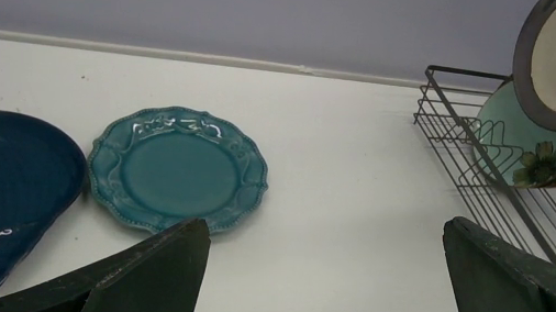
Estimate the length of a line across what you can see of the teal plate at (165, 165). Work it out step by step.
Physical size: about 20.1 cm
Edge pixels: (89, 169), (266, 169)
Size in the image = 266 - 89 = 177 px
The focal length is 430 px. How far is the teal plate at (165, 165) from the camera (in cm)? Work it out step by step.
Distance from the camera = focal length * physical size / size in the image = 430 * 20.1 / 177 = 48.8 cm
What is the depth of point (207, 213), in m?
0.498
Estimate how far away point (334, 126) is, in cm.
69.5
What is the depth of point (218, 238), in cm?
48.4
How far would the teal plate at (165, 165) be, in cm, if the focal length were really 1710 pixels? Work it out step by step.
Distance from the camera = focal length * physical size / size in the image = 1710 * 20.1 / 177 = 194.2 cm
